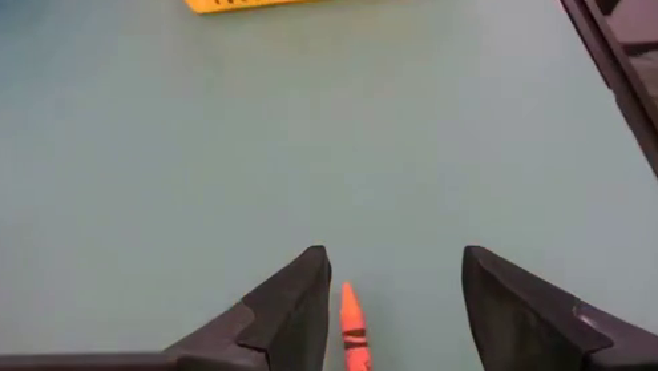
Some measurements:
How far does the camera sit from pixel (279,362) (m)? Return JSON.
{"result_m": 0.064}
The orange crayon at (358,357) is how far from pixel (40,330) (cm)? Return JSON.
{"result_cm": 11.7}
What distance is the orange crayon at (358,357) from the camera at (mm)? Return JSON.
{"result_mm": 142}
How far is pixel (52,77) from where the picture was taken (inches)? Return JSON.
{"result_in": 8.9}
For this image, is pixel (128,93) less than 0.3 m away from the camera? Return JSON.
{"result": true}
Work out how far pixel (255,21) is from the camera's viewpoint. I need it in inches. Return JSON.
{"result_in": 9.7}
